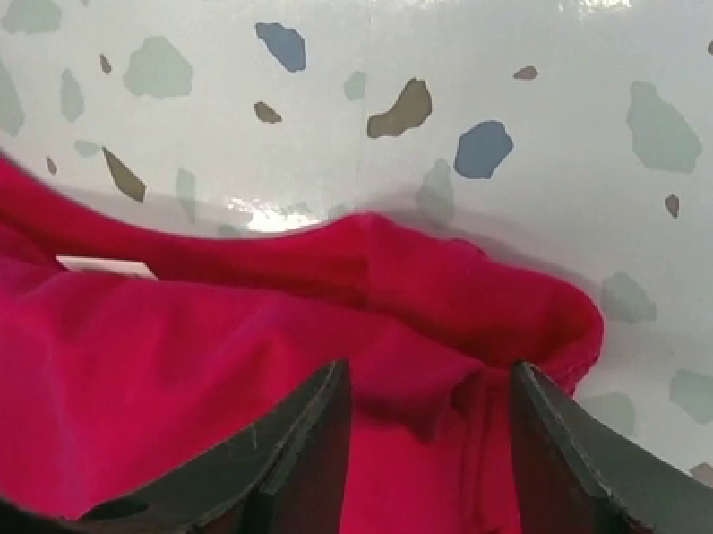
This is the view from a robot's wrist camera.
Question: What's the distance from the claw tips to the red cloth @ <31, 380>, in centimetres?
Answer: 10.4 centimeters.

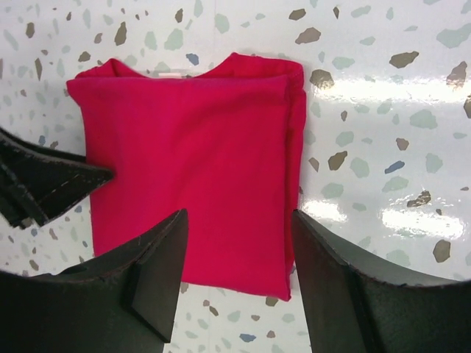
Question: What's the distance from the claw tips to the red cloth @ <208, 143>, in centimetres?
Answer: 13.5 centimeters.

